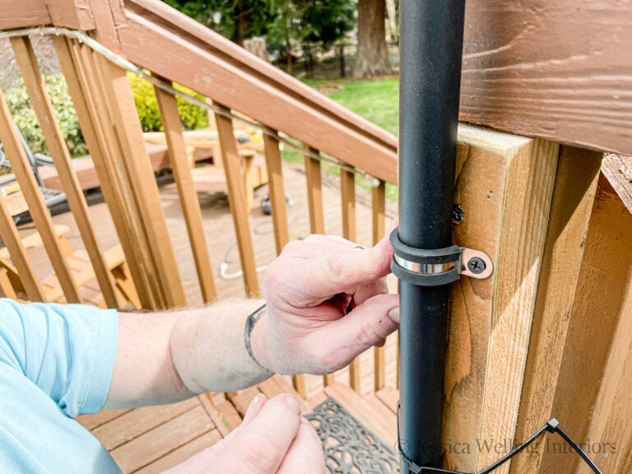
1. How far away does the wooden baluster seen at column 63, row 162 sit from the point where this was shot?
The wooden baluster seen at column 63, row 162 is at a depth of 48.1 in.
